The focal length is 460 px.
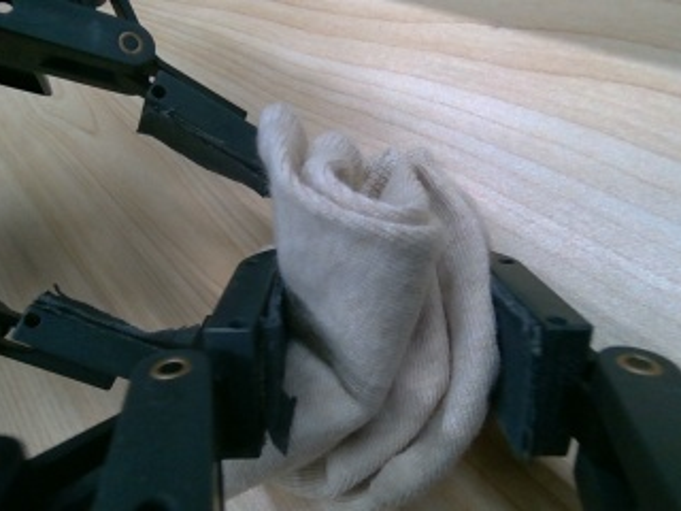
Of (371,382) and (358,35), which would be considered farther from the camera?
(358,35)

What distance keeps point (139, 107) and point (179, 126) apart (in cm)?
11.4

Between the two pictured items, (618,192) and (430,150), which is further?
(430,150)

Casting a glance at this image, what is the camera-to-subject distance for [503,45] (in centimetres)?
14.0

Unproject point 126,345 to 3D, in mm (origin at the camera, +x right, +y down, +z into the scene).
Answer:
(-45, 19, 96)

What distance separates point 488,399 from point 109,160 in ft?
0.590

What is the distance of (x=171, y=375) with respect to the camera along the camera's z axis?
0.062m

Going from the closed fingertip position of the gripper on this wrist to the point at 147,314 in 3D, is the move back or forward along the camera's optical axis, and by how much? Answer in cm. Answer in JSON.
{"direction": "forward", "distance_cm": 3.7}

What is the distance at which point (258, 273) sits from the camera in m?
0.084

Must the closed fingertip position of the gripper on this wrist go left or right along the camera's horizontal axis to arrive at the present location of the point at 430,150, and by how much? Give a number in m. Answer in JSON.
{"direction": "right", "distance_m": 0.019}

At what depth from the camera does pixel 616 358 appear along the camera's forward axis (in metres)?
0.065

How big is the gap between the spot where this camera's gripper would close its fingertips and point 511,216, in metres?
0.039

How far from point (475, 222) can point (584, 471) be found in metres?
0.047

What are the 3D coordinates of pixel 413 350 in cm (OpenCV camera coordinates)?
(1.3, 1.6, 8.0)

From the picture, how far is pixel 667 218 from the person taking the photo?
103mm

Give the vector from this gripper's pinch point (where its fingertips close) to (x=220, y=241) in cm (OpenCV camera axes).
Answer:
(-4.7, -1.1, 3.8)

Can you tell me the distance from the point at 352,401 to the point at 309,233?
28 millimetres

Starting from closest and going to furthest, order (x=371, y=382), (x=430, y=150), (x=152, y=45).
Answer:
1. (x=371, y=382)
2. (x=152, y=45)
3. (x=430, y=150)

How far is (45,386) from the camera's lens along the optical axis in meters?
0.154

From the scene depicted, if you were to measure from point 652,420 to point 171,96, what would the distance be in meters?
0.103

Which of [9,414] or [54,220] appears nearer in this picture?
[9,414]

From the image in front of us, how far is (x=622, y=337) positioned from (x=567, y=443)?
3.8 centimetres

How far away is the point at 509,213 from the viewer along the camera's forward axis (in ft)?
0.386

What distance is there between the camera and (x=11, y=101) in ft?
0.833

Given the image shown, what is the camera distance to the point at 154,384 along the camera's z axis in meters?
0.060

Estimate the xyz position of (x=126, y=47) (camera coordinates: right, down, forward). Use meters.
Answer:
(-0.045, -0.044, 0.097)

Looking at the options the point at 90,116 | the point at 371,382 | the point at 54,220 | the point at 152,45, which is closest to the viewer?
the point at 371,382
